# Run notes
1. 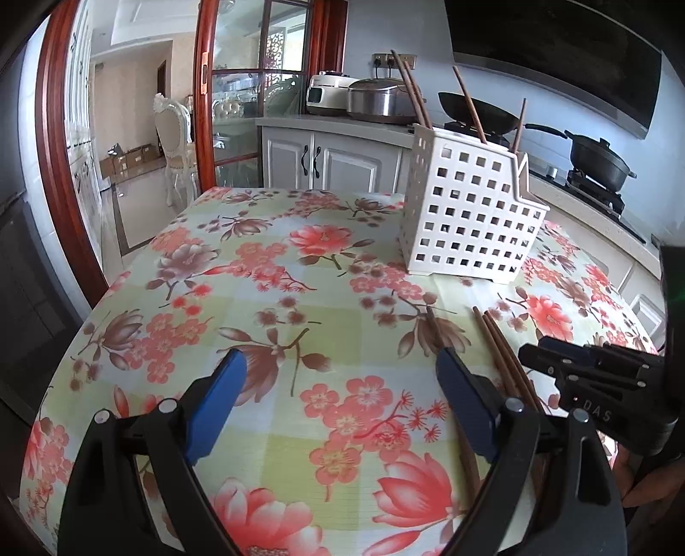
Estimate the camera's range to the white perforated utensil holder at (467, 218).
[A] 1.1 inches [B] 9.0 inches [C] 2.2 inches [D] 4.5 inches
B
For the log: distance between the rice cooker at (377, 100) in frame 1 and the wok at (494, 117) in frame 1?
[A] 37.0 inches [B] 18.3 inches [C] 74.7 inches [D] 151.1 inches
B
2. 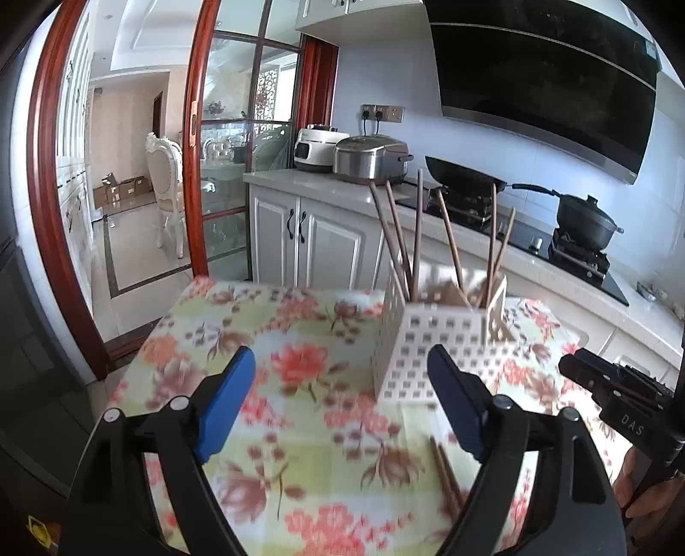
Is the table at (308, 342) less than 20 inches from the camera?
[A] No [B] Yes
B
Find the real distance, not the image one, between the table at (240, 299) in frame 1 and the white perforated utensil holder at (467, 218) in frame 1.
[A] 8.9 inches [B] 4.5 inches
A
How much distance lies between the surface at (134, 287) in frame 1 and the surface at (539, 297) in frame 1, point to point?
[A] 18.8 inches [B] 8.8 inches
A
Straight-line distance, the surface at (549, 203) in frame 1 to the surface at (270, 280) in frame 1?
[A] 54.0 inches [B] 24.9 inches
B
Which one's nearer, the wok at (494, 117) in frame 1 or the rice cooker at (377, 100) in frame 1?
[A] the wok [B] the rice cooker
A
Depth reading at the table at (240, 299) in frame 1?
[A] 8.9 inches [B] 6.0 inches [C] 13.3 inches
A
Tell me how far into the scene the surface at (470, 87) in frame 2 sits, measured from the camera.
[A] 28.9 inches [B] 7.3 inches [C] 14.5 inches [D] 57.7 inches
A
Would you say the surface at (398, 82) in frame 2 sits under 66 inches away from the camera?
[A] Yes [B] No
A
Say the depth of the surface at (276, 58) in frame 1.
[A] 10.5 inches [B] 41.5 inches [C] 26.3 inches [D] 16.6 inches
B
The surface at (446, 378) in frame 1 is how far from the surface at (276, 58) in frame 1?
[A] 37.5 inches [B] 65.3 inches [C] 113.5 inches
B
